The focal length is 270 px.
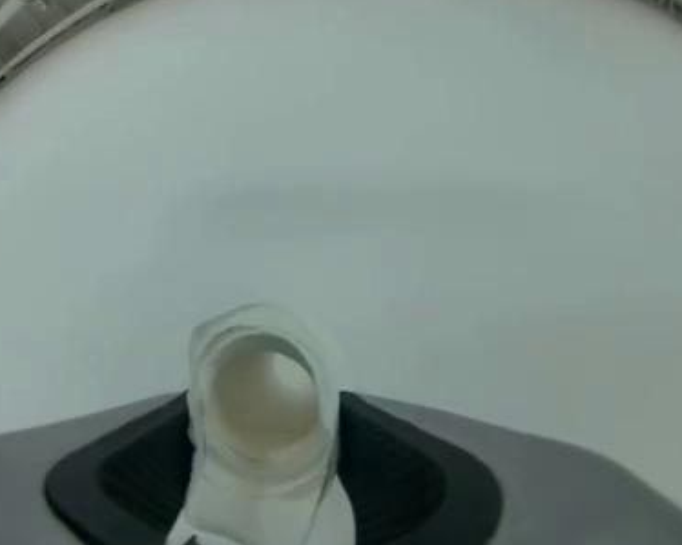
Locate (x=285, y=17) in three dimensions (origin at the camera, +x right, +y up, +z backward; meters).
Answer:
(-0.079, 0.511, -0.421)

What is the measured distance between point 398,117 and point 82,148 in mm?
533

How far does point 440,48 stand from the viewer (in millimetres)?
357

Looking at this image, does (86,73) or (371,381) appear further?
(86,73)

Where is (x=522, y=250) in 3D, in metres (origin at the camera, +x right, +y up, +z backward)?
(0.168, 0.018, -0.245)

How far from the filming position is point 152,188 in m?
0.282

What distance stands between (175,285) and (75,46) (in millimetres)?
1335

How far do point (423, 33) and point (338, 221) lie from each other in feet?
1.283

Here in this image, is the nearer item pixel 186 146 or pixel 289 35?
pixel 186 146

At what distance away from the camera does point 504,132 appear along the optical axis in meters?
0.291

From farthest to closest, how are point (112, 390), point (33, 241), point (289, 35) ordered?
point (289, 35)
point (33, 241)
point (112, 390)

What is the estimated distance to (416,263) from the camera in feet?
0.795

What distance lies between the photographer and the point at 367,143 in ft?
0.947

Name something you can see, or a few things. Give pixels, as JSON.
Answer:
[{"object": "white roll", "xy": [261, 403]}]

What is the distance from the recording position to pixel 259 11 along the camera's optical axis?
1.455 ft

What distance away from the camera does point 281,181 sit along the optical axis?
10.81 inches

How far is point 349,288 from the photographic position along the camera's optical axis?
0.235 meters

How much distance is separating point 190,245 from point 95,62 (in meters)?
0.828
